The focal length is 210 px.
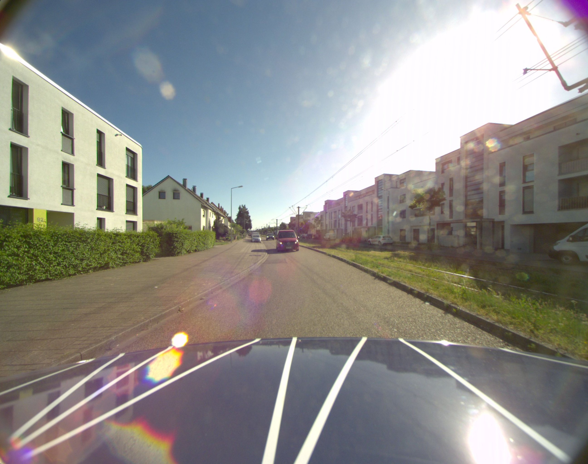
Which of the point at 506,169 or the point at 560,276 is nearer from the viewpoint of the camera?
the point at 560,276

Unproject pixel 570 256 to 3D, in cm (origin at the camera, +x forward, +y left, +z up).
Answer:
(1060, -1415, -116)

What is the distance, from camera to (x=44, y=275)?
5904 millimetres

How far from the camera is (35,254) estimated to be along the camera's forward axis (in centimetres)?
567

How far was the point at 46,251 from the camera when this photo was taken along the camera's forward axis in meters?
5.92

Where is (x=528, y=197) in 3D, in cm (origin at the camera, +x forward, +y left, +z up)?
(1854, -2097, 333)

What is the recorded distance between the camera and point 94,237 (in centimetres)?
732

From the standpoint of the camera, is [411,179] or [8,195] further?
[411,179]

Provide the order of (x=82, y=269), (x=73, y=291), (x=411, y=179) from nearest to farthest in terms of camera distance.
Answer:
(x=73, y=291) → (x=82, y=269) → (x=411, y=179)

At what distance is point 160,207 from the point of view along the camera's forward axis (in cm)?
3311

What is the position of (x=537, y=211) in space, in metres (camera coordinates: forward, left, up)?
(17.82, -20.93, 1.92)

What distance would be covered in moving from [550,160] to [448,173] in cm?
958

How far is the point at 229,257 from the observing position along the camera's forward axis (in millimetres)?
13097

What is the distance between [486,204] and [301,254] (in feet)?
69.1

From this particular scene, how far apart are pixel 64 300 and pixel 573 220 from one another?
28840 mm

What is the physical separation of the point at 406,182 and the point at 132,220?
127 feet

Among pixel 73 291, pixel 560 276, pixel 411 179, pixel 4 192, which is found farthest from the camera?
pixel 411 179

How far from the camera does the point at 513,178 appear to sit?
63.9ft

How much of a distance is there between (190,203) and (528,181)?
4109 centimetres

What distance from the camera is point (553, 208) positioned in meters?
16.8

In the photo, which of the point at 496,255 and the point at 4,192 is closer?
the point at 4,192

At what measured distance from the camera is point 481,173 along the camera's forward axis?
80.9ft

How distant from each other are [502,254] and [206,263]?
21.6 metres
